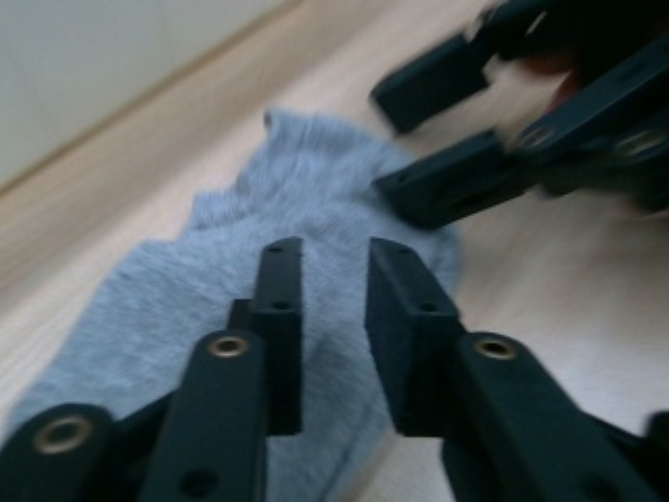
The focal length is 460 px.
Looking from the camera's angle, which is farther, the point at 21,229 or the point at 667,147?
the point at 21,229

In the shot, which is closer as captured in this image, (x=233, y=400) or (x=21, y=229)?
(x=233, y=400)

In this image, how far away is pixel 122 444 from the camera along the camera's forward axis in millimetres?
58

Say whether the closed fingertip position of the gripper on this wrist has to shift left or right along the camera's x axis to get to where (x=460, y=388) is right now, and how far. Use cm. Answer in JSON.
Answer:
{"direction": "right", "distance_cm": 2.0}

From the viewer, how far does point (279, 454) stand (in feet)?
0.32

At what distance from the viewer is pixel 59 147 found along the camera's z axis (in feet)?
0.53

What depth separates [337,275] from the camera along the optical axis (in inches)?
5.22

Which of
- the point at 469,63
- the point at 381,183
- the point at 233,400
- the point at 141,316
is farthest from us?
the point at 469,63

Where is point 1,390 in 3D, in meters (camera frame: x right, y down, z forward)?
(-0.095, 0.040, 0.120)

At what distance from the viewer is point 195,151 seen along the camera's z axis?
0.570ft

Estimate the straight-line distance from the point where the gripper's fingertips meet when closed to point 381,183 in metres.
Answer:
0.04

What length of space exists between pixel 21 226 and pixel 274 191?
90 mm

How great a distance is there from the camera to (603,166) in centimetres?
11.6

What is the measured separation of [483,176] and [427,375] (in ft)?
0.26

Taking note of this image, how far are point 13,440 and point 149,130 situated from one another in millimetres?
151

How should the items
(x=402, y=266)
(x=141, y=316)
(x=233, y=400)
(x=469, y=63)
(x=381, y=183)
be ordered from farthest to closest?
1. (x=469, y=63)
2. (x=381, y=183)
3. (x=141, y=316)
4. (x=402, y=266)
5. (x=233, y=400)

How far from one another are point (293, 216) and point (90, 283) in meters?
0.07

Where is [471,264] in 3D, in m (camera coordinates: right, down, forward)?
(0.045, 0.005, 0.156)

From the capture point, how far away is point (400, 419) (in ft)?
0.26

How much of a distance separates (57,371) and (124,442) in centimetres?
6.5

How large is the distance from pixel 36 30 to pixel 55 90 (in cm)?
2.1

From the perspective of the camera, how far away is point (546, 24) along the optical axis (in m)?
0.15

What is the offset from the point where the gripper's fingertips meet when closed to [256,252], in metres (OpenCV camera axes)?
(-0.023, -0.007, 0.023)

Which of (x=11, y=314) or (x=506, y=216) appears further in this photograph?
(x=506, y=216)

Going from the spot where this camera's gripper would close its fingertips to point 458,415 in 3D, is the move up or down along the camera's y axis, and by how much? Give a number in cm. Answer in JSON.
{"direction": "down", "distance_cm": 1.7}

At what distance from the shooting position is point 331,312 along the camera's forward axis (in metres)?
0.12

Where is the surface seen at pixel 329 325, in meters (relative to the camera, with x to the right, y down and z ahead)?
(-0.002, 0.019, 0.119)
